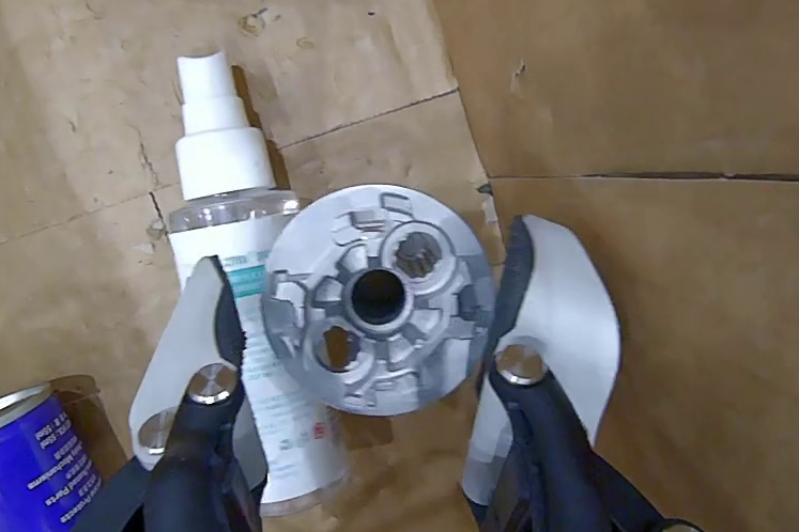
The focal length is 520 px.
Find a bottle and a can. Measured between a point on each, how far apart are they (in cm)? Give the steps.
Bottle: pixel (234, 214), depth ~ 14.1 cm
Can: pixel (5, 476), depth ~ 14.6 cm
Difference in the image plane ~ 10.0 cm
Depth difference = 14.6 - 14.1 = 0.5 cm
Distance = sqrt(difference in the image plane**2 + depth difference**2) = sqrt(10.0**2 + 0.5**2) = 10.0 cm
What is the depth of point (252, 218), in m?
0.141
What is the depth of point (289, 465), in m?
0.147
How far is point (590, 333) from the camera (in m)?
0.090
